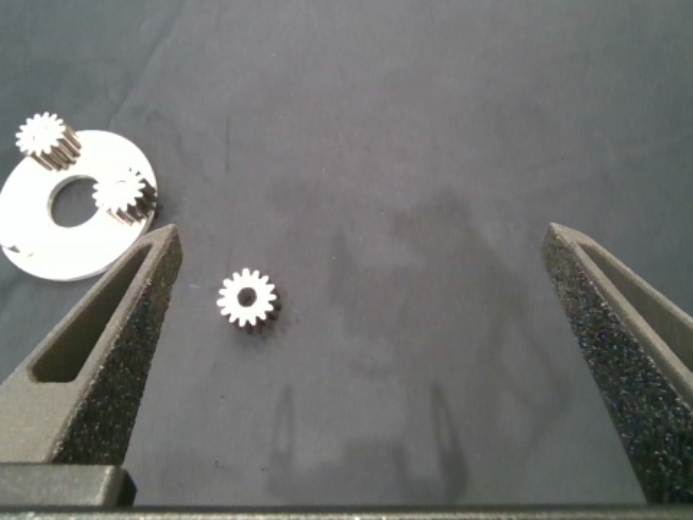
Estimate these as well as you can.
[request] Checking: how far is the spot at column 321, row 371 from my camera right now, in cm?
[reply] 33.9 cm.
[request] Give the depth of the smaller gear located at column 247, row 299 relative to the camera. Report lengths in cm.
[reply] 34.7 cm.
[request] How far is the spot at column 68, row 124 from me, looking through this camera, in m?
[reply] 0.418 m.
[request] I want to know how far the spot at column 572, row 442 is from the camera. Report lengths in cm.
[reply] 32.0 cm.
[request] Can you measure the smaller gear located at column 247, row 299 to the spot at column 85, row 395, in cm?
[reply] 27.7 cm.
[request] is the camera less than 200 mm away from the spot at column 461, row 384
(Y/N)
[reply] N.
